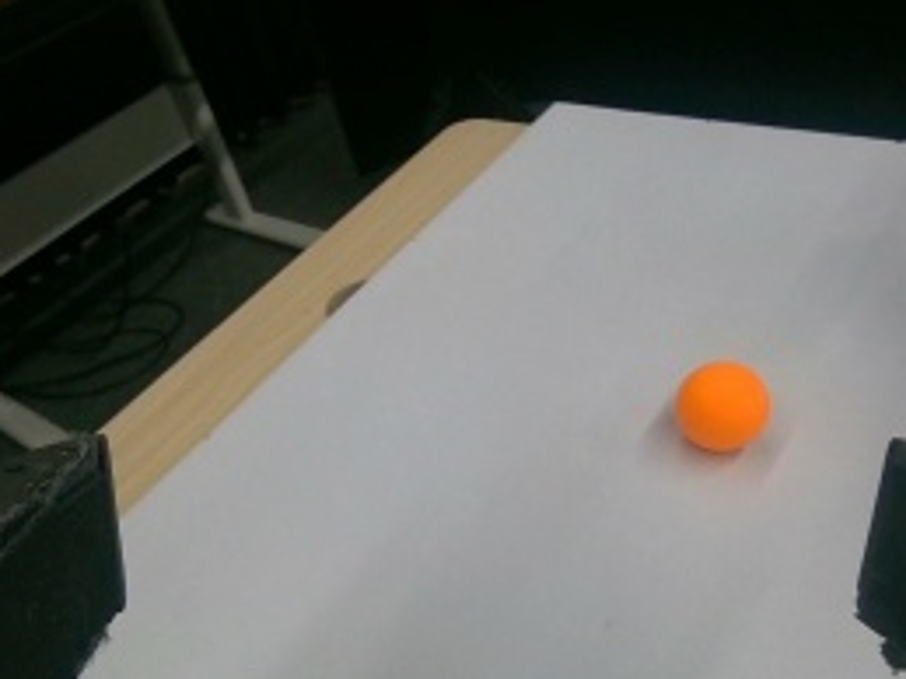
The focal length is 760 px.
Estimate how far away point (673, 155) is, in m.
0.532
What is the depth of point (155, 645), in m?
0.345
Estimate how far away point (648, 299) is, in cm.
43.6
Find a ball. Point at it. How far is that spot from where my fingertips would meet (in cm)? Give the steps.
Where the fingertips would meet: pixel (488, 463), depth: about 11.4 cm
Ball: pixel (722, 411), depth: about 32.8 cm
Forward = object depth - fingertip depth = 32.8 - 11.4 = 21.4 cm
Right of the fingertips: about 12.0 cm
Down from the fingertips: about -0.8 cm
Distance = sqrt(forward^2 + right^2 + down^2) = sqrt(21.4^2 + 12.0^2 + (-0.8)^2) = 24.5 cm
